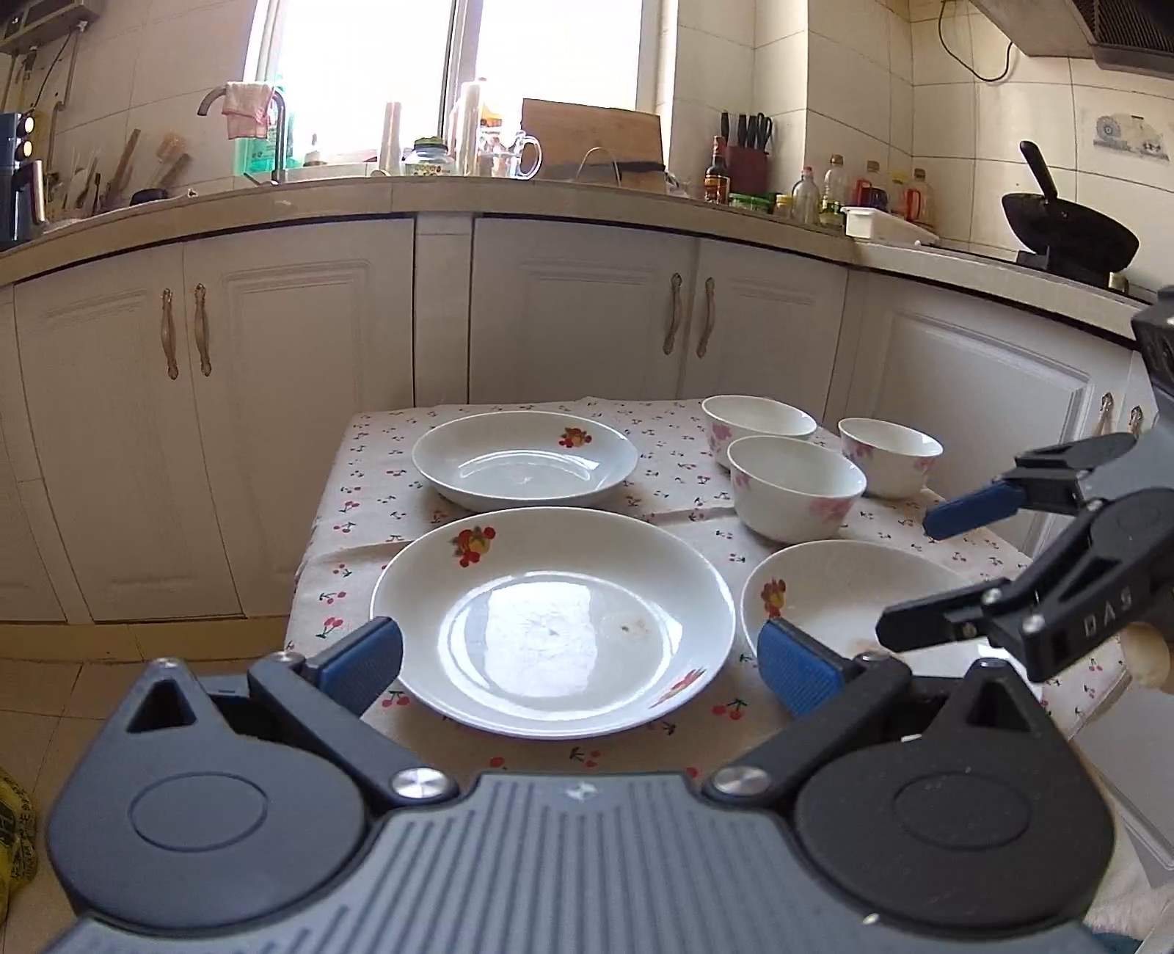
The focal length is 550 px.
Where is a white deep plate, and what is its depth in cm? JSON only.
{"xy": [503, 459], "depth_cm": 48.9}
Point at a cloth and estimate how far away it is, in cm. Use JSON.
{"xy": [246, 100], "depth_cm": 71.3}
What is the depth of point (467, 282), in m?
0.774
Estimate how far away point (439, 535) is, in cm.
31.2
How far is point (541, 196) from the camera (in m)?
0.705
